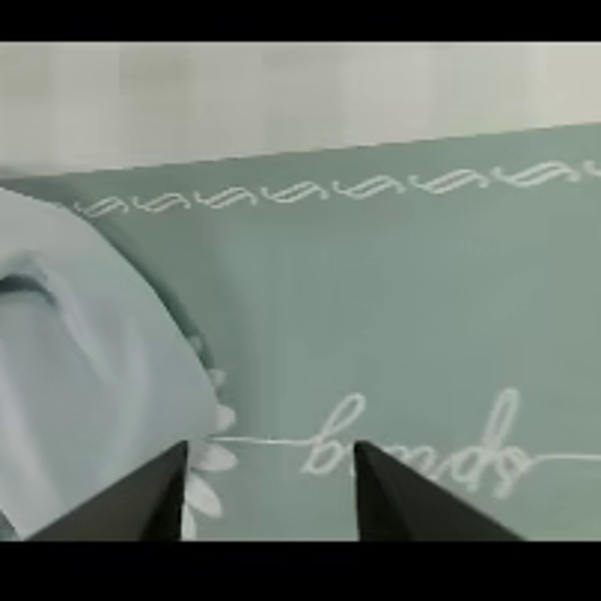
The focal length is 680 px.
Camera-to-surface at column 221, row 447 range in centimetres?
32.9 cm

What's the z-distance of the surface at column 379, row 242 from the camera in centimetres?
31.1 cm

What's the camera's distance to the surface at column 474, row 331 in centimetres?
29.6 cm

Pick the farther one: the surface at column 581, row 492 or the surface at column 156, row 78.
the surface at column 156, row 78

Could you tell me how far apart the surface at column 379, row 242 and the surface at column 355, row 84 really are in centimetres?
7.3 cm

In this photo, does the surface at column 438, row 287 lie less than 18 cm from the point the shot was taken from? (yes/no)
no

Distance from the surface at column 156, row 78 to the surface at column 438, row 287 in centimetres?
17.8 cm

